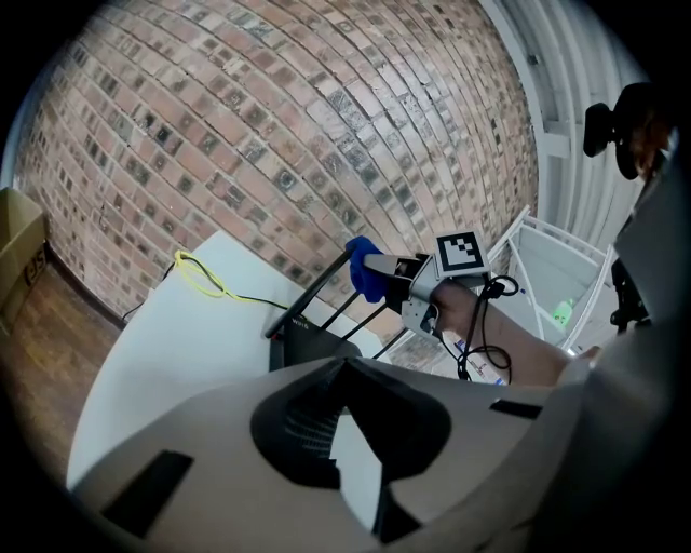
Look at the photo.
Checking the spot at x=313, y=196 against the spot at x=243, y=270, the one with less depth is the spot at x=243, y=270.
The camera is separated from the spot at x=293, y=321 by 30.3 cm.
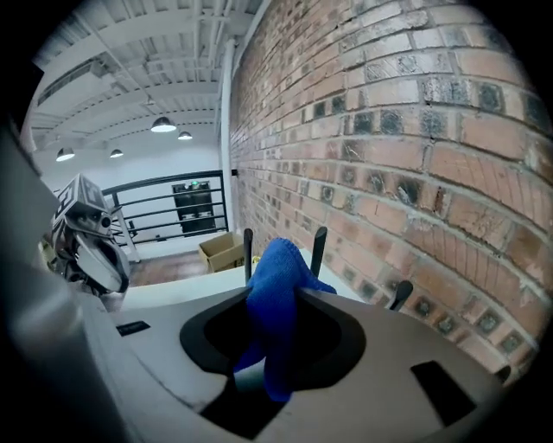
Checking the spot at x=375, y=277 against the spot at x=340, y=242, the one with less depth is the spot at x=375, y=277.
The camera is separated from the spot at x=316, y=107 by 31.8 cm.
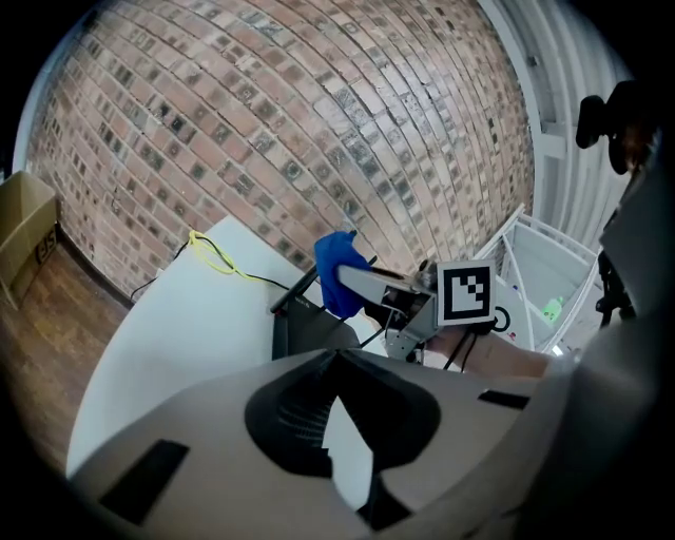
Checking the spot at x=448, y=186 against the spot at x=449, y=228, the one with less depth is the spot at x=448, y=186.
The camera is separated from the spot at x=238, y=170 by 35.8 cm.
